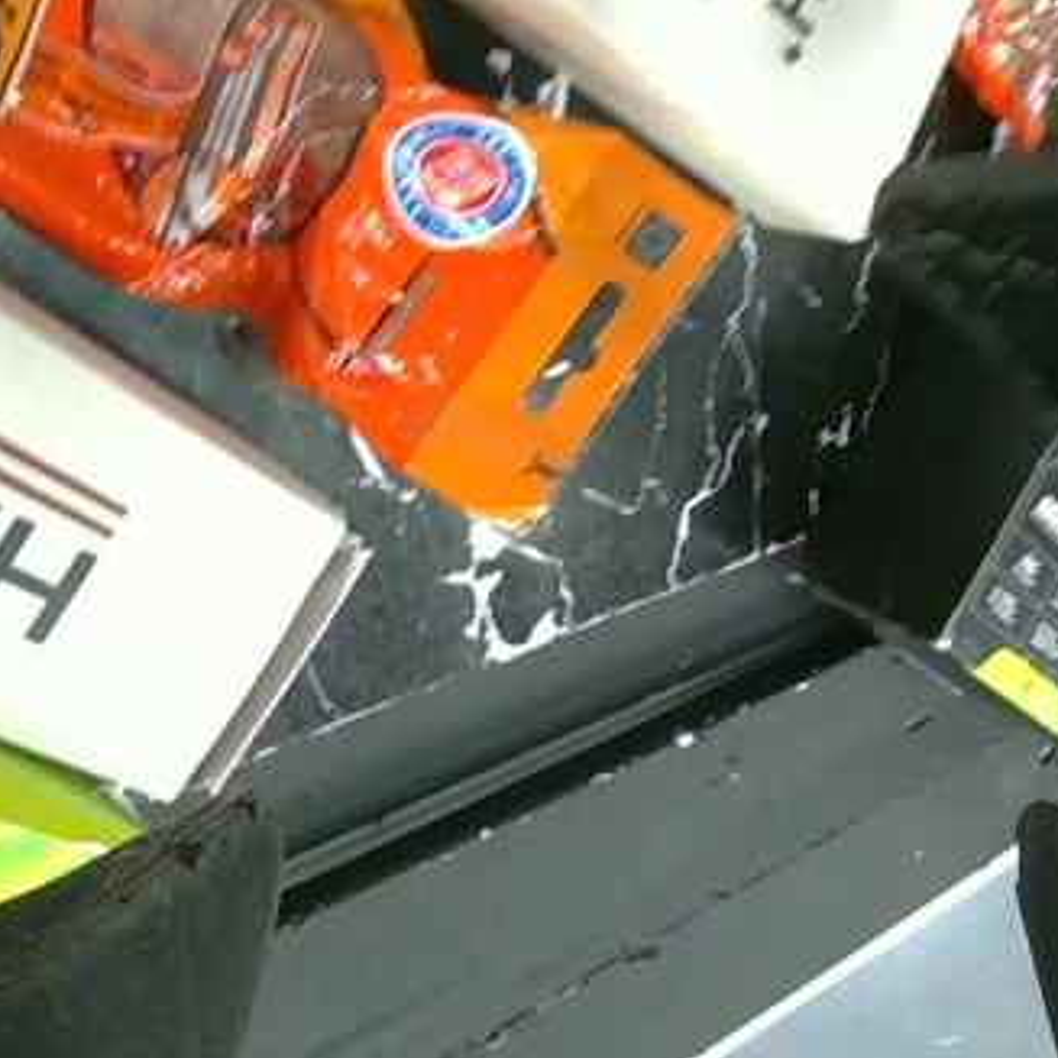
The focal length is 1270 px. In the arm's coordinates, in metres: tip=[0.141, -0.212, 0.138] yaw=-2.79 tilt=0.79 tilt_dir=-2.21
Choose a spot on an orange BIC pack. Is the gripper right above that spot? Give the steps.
Orange BIC pack: at (160, 59)
Going straight down, the gripper lands at: (303, 573)
Offset right in the image ≈ -0.005 m
Offset up in the image ≈ 0.079 m
Image right, in the arm's axes = (cos(yaw), sin(yaw)) = (cos(-2.79), sin(-2.79)) = (-0.939, -0.344)
Image up, in the arm's axes = (-sin(yaw), cos(yaw)) = (0.344, -0.939)
Move = offset right · image right + offset up · image up = -0.005 · (-0.939, -0.344) + 0.079 · (0.344, -0.939) = (0.032, -0.072) m
Goal = tip + move = (0.141, -0.212) + (0.032, -0.072) = (0.173, -0.284) m
Distance to move = √(0.032² + (-0.072)²) = 0.079 m
Lined up (within 0.02 m)? 0.079 ≥ 0.02, so no
